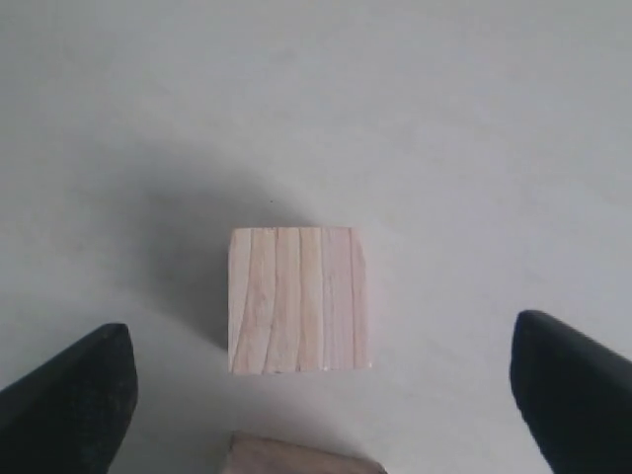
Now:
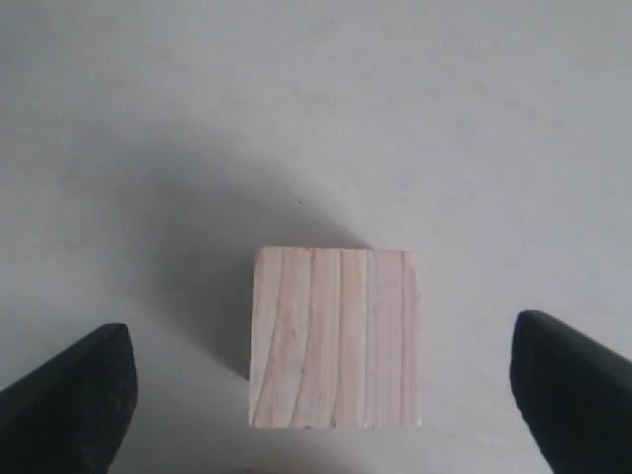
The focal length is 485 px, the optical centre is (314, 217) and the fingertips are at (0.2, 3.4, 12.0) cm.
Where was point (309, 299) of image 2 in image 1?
[275, 269]
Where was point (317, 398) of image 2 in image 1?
[284, 348]
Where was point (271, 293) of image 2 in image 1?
[243, 266]
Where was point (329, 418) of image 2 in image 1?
[294, 364]
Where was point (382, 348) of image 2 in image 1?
[336, 305]
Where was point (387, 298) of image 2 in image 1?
[339, 265]
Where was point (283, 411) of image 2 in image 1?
[257, 360]
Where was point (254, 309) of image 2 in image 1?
[229, 280]
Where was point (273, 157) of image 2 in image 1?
[246, 165]
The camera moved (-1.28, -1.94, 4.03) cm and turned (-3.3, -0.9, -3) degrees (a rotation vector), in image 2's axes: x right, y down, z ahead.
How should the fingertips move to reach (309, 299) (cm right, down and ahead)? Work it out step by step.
Same point in image 1: (275, 269)
Lens distortion: small
Without the rotation = (275, 269) rotated by (3.3, 0.9, 3) degrees = (281, 239)
Parallax in y = 239 − 299 = -60 px
Pixels from centre = 239 − 217 = 22 px
Depth = (focal length × move down − pixels from centre × move ahead) ÷ parallax = (485 × (-1.94) − 22 × 4.03) ÷ (-60) = (-940.9 − 88.66) ÷ (-60) = -1029.56 ÷ (-60) = 17.2 cm
Right of the camera = (x − centre x) × depth ÷ focal length = (309 − 314) × 17.2 ÷ 485 = -0.2 cm
Down from the camera = (y − centre y) × depth ÷ focal length = (299 − 217) × 17.2 ÷ 485 = 2.9 cm
Offset = (right, down, depth) − fingertips = (-0.2, 2.9, 17.2) − (0.2, 3.4, 12.0) = (-0.4, -0.5, 5.2) cm
Between the fingers? no
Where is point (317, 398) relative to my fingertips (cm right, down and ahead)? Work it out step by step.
Same point in image 1: (284, 348)
Lens distortion: small
Without the rotation = (284, 348) rotated by (3.3, 0.9, 3) degrees = (286, 317)
Parallax in y = 317 − 398 = -81 px
Pixels from centre = 317 − 217 = 100 px
Depth = (focal length × move down − pixels from centre × move ahead) ÷ parallax = (485 × (-1.94) − 100 × 4.03) ÷ (-81) = (-940.9 − 403) ÷ (-81) = -1343.9 ÷ (-81) = 16.6 cm
Right of the camera = (x − centre x) × depth ÷ focal length = (317 − 314) × 16.6 ÷ 485 = 0.1 cm
Down from the camera = (y − centre y) × depth ÷ focal length = (398 − 217) × 16.6 ÷ 485 = 6.2 cm
Offset = (right, down, depth) − fingertips = (0.1, 6.2, 16.6) − (0.2, 3.4, 12.0) = (-0.1, 2.8, 4.6) cm
Between the fingers? no
